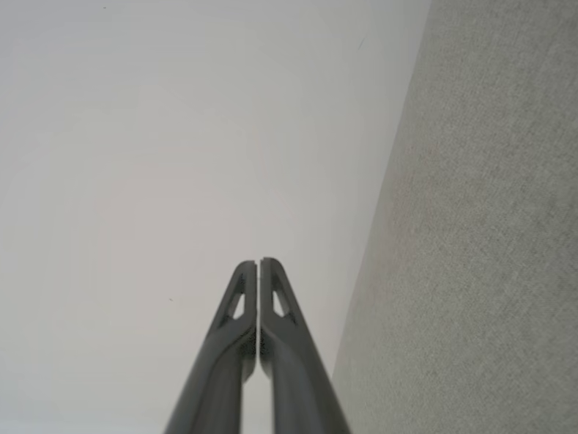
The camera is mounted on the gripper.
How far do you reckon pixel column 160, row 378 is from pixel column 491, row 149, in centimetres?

77.6 cm

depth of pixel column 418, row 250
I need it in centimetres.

31.1 cm

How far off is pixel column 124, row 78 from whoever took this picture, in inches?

20.6 in

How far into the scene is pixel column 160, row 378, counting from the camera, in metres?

0.766 m

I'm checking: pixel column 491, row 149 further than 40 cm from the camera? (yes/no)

no

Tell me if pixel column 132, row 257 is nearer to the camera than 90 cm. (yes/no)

yes

